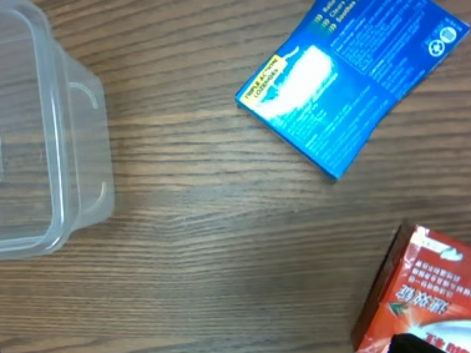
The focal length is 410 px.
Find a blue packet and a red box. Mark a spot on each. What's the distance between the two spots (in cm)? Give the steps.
Blue packet: pixel (374, 36), depth ≈ 23.2 cm
Red box: pixel (452, 291), depth ≈ 22.7 cm
Offset across the image ≈ 15.2 cm
Depth offset = 23.2 - 22.7 = 0.5 cm
Total distance = sqrt(offset across the image^2 + depth offset^2) = sqrt(15.2^2 + 0.5^2) = 15.2 cm
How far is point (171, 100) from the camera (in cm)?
29.0
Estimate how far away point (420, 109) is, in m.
0.26
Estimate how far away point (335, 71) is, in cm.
23.7
